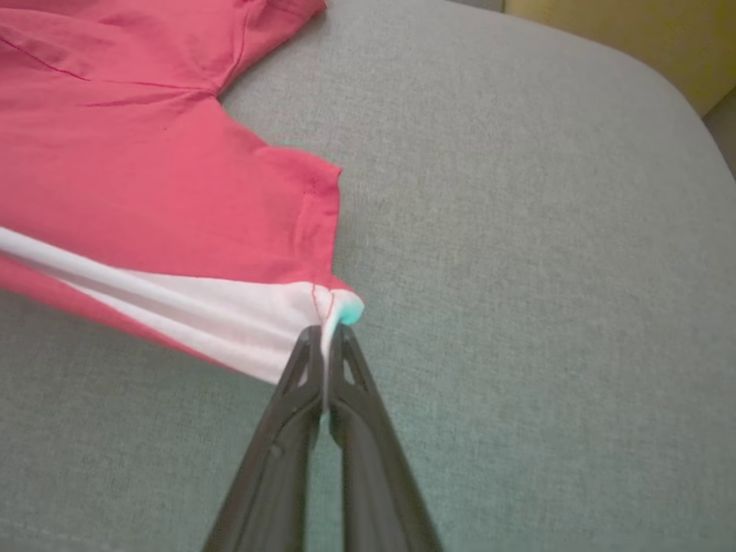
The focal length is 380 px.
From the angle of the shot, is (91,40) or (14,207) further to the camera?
(91,40)

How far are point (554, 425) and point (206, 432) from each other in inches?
6.10

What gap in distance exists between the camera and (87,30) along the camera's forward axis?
21.7 cm

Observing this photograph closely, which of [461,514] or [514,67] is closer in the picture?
[461,514]

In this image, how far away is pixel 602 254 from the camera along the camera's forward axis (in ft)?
0.77

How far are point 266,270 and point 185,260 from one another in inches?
1.35

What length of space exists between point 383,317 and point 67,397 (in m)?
0.14

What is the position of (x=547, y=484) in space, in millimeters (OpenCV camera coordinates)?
(78, 90, 166)

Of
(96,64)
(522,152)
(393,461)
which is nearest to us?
(393,461)

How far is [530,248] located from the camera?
221 mm

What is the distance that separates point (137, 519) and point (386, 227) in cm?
17.3

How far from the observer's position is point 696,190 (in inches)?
11.82

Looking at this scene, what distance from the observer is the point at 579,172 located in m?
0.27

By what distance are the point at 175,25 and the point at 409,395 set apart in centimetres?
26.0

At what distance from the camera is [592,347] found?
0.659 ft

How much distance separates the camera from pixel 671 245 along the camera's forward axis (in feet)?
0.84

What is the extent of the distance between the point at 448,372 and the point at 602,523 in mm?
90

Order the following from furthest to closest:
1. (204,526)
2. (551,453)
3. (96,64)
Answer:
(96,64) > (551,453) > (204,526)

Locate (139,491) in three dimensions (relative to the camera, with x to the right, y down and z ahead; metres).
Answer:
(-0.090, 0.086, 0.133)

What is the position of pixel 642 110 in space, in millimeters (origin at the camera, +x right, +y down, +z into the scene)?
(226, -137, 346)

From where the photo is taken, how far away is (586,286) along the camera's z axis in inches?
8.58

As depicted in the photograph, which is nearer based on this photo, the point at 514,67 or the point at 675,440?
the point at 675,440

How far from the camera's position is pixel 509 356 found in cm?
18.7
